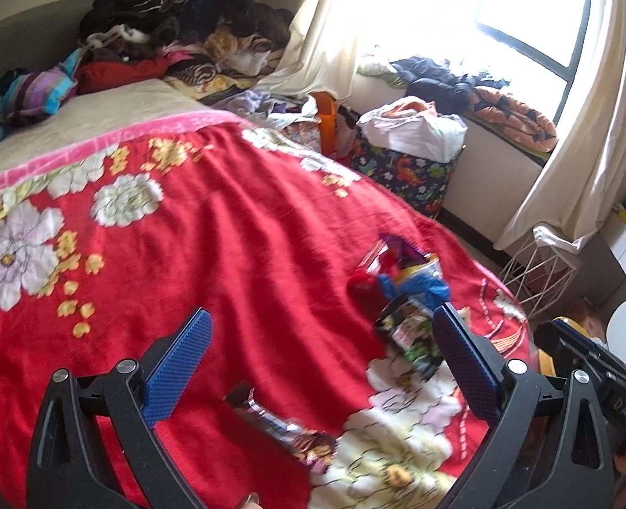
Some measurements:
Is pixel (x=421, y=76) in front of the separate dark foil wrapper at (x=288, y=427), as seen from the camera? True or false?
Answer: False.
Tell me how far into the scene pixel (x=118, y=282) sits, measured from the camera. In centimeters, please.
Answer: That's 20.7 cm.
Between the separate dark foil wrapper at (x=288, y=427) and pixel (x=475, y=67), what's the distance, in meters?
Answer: About 1.882 m apart.
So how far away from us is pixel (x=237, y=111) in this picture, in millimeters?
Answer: That's 1126 mm.
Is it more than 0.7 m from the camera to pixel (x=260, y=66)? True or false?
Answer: True.
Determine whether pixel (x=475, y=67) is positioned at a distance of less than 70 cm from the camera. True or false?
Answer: False.
